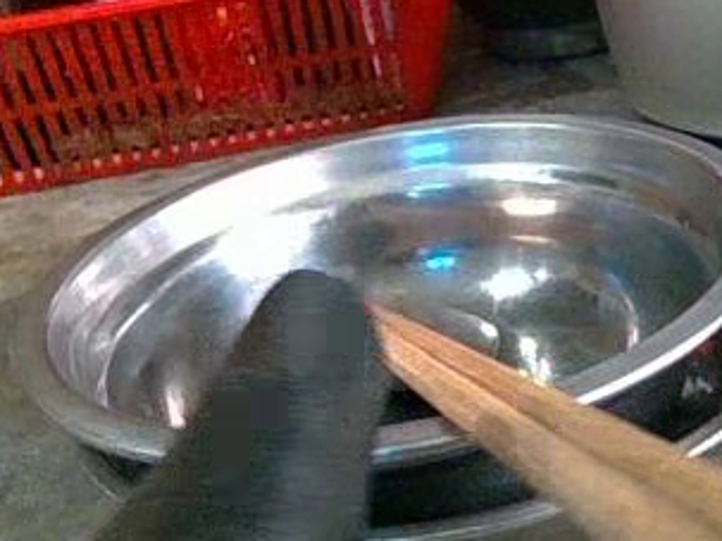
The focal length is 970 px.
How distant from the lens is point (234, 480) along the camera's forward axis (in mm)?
67

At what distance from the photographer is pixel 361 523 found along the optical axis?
0.241ft

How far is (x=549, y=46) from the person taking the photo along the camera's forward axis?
560mm

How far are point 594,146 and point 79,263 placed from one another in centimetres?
13.0

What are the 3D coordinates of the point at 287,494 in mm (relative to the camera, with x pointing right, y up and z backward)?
(-5, -15, -67)

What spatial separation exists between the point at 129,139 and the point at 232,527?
0.431 metres

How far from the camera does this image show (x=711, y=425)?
0.164m

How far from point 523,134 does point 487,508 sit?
0.134 meters

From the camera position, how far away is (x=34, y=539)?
22.4 centimetres

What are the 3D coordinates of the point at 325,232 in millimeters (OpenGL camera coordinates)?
(-9, 11, -268)

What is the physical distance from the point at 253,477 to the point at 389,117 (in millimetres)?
428

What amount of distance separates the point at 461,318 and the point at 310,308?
0.498ft

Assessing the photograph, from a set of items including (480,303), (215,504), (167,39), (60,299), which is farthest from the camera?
(167,39)

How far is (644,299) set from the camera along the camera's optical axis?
0.221m

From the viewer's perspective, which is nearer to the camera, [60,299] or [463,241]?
[60,299]

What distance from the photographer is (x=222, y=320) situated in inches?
9.76

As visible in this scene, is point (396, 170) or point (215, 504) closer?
point (215, 504)

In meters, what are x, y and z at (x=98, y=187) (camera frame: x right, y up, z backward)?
(-0.123, 0.040, -0.473)

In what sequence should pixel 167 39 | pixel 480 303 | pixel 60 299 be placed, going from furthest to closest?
1. pixel 167 39
2. pixel 480 303
3. pixel 60 299

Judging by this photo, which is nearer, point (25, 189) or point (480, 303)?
point (480, 303)

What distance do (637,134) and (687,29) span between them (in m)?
0.141

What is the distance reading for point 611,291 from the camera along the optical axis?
230 millimetres

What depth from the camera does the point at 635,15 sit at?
0.380 m
